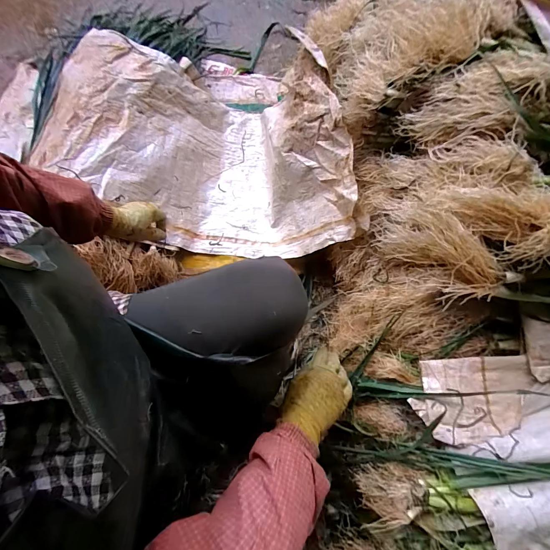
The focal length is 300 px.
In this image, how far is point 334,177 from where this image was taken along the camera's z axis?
1.997 ft

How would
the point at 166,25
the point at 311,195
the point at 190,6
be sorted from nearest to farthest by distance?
the point at 311,195 < the point at 166,25 < the point at 190,6

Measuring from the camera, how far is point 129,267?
697 mm

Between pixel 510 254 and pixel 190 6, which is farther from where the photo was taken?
pixel 190 6

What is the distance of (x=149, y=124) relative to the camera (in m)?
0.728

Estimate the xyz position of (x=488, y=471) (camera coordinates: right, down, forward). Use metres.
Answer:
(0.309, 0.284, 0.441)

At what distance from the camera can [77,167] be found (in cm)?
64.6

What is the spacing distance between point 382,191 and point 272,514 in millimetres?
511

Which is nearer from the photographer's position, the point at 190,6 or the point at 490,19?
the point at 490,19

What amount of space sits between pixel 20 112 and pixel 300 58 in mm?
772

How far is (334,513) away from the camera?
1.899 ft

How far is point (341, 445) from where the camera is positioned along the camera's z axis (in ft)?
1.859

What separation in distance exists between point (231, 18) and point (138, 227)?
0.854 m

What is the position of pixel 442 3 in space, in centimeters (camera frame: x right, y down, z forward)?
(26.7, -43.4, 48.6)

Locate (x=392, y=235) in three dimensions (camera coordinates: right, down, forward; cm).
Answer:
(20.5, -6.9, 53.0)

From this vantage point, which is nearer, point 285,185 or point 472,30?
point 472,30

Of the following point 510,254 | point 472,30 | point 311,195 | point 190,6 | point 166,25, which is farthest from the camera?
point 190,6

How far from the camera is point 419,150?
20.73 inches

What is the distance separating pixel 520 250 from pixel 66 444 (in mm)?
515

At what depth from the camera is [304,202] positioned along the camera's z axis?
0.697m

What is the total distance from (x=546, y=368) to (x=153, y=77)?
98.5 centimetres

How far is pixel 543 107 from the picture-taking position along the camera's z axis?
41.7 centimetres

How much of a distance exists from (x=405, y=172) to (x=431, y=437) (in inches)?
17.02
